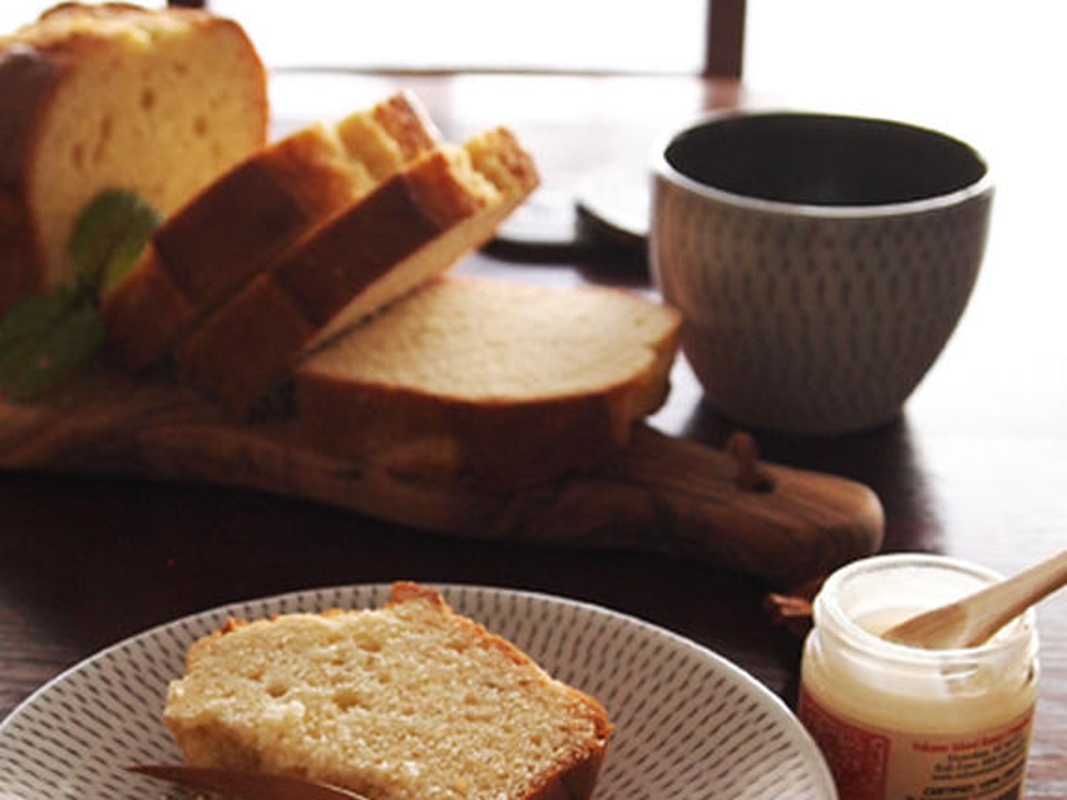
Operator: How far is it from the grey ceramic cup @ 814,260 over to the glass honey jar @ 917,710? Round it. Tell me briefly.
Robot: approx 7 inches
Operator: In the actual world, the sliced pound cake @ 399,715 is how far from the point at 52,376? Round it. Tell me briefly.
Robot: Around 8 inches.
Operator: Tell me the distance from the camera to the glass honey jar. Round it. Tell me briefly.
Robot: Close to 19 inches.
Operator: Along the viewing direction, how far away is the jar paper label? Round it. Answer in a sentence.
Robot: It's about 19 inches away.
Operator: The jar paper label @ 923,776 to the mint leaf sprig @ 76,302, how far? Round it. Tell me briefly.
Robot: Estimated: 12 inches.
